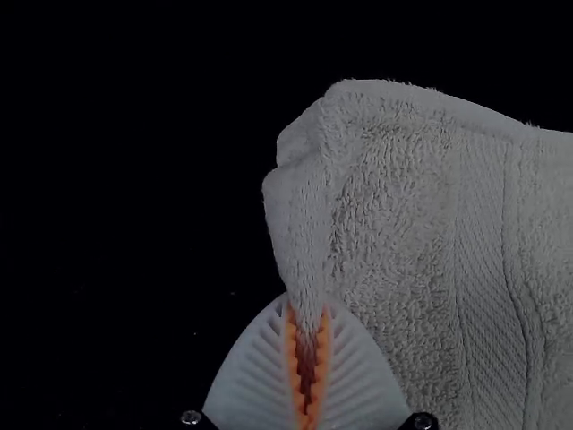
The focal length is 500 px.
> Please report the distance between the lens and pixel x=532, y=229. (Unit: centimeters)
Pixel x=532, y=229 sits about 15.6 cm away.
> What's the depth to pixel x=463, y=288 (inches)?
6.0 in or so.
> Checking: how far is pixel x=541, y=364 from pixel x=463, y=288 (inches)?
Around 1.6 in.
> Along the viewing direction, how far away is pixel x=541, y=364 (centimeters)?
Approximately 14.5 cm.
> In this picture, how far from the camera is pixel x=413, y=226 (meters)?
Estimated at 0.153 m.
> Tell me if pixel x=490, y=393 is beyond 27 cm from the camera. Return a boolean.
false
